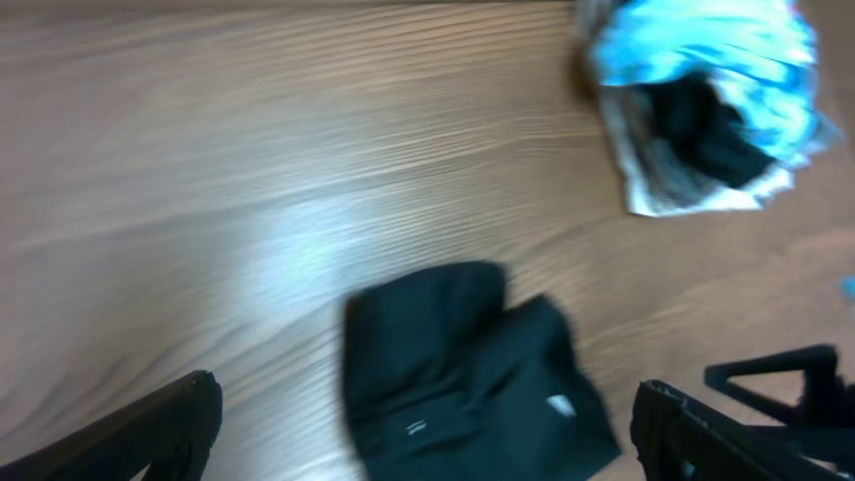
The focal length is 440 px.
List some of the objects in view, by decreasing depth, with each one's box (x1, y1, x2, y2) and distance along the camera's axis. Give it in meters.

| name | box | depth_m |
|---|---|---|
| black cloth | [641, 72, 775, 188] | 0.417 |
| blue cloth | [592, 0, 820, 167] | 0.391 |
| black cloth | [343, 262, 619, 481] | 0.336 |

